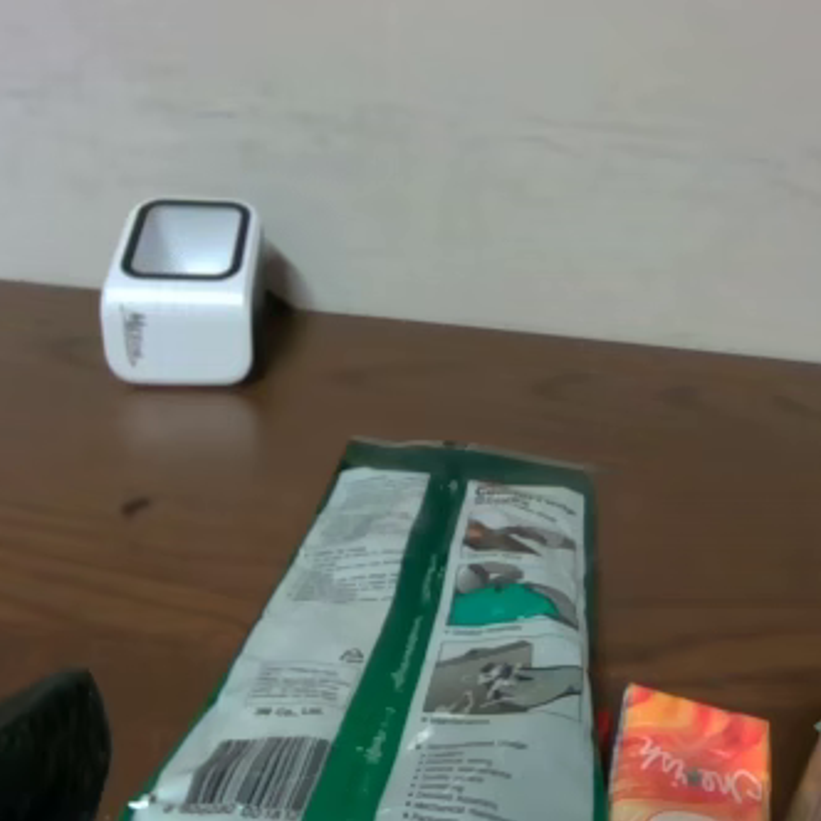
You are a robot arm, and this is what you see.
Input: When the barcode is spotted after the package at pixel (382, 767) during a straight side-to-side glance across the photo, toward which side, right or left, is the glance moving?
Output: left
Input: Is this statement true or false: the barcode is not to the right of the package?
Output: true
